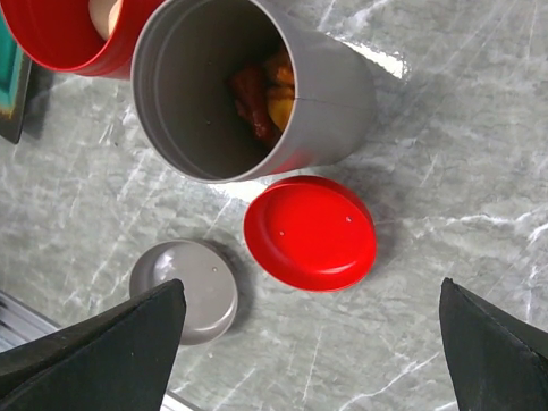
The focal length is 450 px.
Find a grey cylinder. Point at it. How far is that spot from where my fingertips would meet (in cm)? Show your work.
Where the fingertips would meet: pixel (309, 291), depth: about 14.9 cm
Grey cylinder: pixel (215, 28), depth: about 28.6 cm
Forward = object depth - fingertip depth = 28.6 - 14.9 = 13.7 cm
Right of the fingertips: about -6.6 cm
Down from the fingertips: about -15.2 cm
Total distance = sqrt(forward^2 + right^2 + down^2) = sqrt(13.7^2 + (-6.6)^2 + (-15.2)^2) = 21.5 cm
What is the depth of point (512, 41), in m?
0.32
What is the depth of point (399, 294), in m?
0.39
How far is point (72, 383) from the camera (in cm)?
8.6
